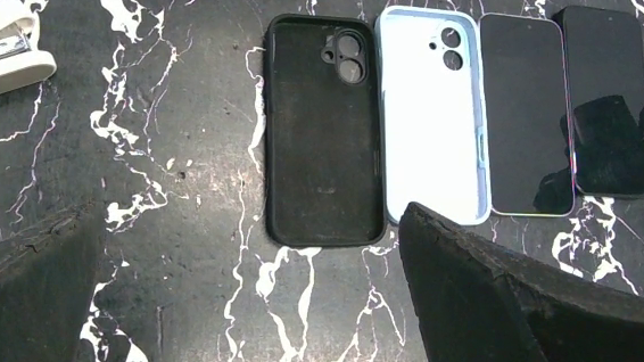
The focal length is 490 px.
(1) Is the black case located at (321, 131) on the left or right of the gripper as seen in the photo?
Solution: The black case located at (321, 131) is positioned to the gripper's right.
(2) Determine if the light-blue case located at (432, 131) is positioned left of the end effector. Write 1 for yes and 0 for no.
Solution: 0
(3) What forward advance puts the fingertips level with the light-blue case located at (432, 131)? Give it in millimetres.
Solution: The gripper's remaining advance to be level with the light-blue case located at (432, 131) is 144 millimetres.
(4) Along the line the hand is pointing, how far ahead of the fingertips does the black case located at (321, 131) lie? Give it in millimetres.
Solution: Measured along the approach axis, the fingertips are short of the black case located at (321, 131) by 134 millimetres.
